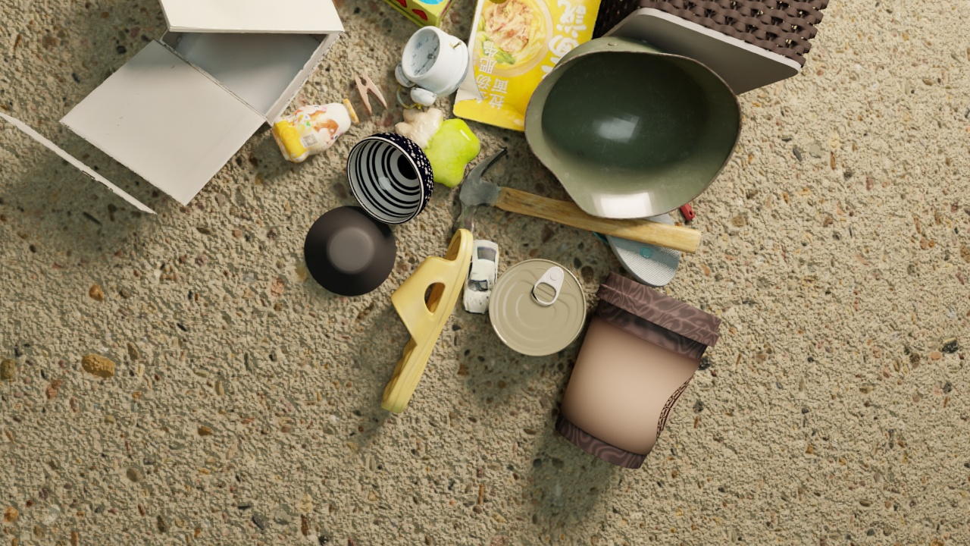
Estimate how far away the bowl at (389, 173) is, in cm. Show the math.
Endpoints: (389, 133), (389, 224)
Real size ~ 12.1 cm
Apparent size = 224 - 133 = 91 px
Focal length ~ 700 px
Depth = focal length * real size / apparent size = 700 * 12.1 / 91 = 93.1 cm
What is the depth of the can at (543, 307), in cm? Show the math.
Endpoints: (488, 307), (587, 307)
Real size ~ 13.4 cm
Apparent size = 587 - 488 = 99 px
Depth = focal length * real size / apparent size = 700 * 13.4 / 99 = 94.7 cm
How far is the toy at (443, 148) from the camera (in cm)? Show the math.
Endpoints: (403, 110), (461, 181)
Real size ~ 12.6 cm
Apparent size = sqrt((461 - 403)**2 + (181 - 110)**2) = 92 px
Depth = focal length * real size / apparent size = 700 * 12.6 / 92 = 95.9 cm
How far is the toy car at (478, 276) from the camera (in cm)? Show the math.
Endpoints: (489, 240), (473, 313)
Real size ~ 10.4 cm
Apparent size = sqrt((489 - 473)**2 + (313 - 240)**2) = 75 px
Depth = focal length * real size / apparent size = 700 * 10.4 / 75 = 97.1 cm
